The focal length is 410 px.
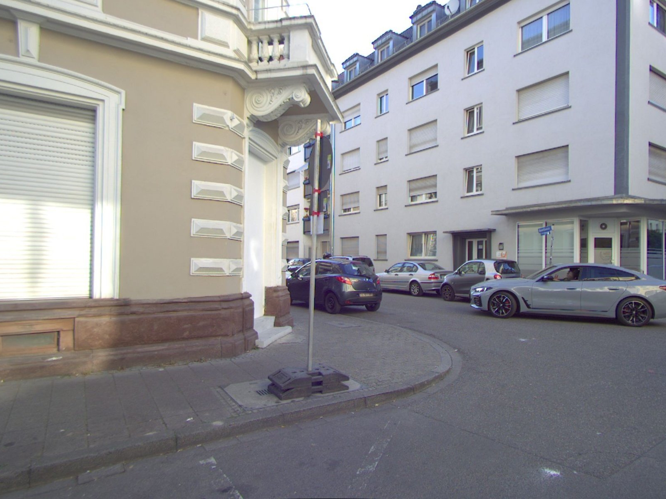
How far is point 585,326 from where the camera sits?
357 inches

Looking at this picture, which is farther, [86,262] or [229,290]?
[229,290]

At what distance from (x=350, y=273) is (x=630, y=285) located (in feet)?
22.2

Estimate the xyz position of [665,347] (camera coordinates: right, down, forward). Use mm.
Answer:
(5693, 1611, 7013)

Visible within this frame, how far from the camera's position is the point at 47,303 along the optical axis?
496cm

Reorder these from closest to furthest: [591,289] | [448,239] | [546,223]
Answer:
1. [591,289]
2. [546,223]
3. [448,239]

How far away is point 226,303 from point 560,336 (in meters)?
6.36

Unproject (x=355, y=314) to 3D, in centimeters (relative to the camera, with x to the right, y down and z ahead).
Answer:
(57, 162, 1051)

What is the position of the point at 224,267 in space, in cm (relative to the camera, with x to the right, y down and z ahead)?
(-164, 26, 618)

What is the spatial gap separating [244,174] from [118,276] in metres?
2.89

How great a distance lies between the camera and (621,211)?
14.8m

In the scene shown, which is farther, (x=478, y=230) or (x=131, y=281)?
(x=478, y=230)

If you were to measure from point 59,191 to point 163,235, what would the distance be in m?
1.35

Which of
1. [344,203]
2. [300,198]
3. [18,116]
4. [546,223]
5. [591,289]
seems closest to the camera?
[18,116]

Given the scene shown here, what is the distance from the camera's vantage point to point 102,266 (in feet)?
17.4

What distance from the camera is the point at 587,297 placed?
10.0m

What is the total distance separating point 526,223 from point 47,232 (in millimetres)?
16431

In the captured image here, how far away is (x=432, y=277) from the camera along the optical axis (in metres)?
16.6

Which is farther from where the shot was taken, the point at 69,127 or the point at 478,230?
the point at 478,230

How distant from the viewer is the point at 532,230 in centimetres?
1669

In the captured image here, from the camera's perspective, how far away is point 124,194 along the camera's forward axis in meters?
5.43

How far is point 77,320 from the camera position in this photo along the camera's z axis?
5039 mm

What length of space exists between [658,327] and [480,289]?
379cm
